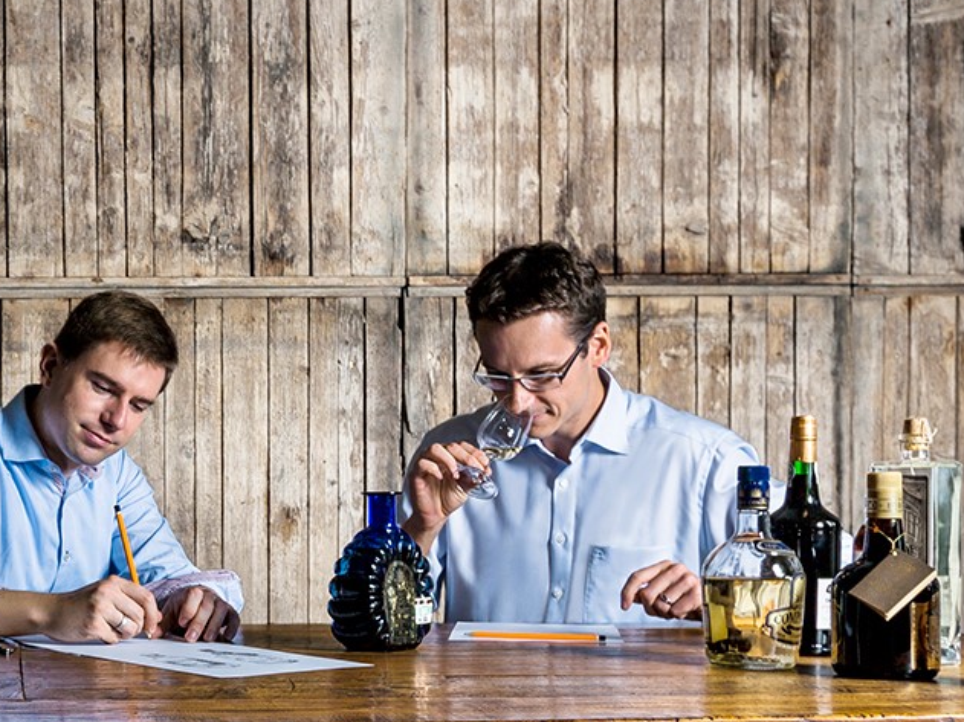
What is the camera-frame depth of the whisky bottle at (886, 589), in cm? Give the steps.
Edge pixels: (887, 471), (886, 679)
Real size parallel to the image plane ~ 24.4 cm
Size in pixels = sqrt((887 - 886)**2 + (679 - 471)**2) = 208 px
Focal length ~ 1620 px
Depth = focal length * real size / size in pixels = 1620 * 24.4 / 208 = 190.0 cm
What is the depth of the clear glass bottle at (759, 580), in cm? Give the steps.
Edge pixels: (755, 465), (755, 671)
Real size parallel to the image plane ~ 25.3 cm
Size in pixels = 671 - 465 = 206 px
Depth = focal length * real size / size in pixels = 1620 * 25.3 / 206 = 199.0 cm
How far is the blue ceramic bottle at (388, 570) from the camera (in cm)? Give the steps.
Edge pixels: (381, 491), (381, 651)
Real size parallel to the image plane ~ 21.5 cm
Size in pixels = 651 - 491 = 160 px
Depth = focal length * real size / size in pixels = 1620 * 21.5 / 160 = 217.7 cm
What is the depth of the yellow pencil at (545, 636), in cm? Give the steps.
Edge pixels: (466, 635), (607, 638)
Real size parallel to the image plane ~ 19.9 cm
Size in pixels = sqrt((607 - 466)**2 + (638 - 635)**2) = 141 px
Depth = focal length * real size / size in pixels = 1620 * 19.9 / 141 = 228.6 cm
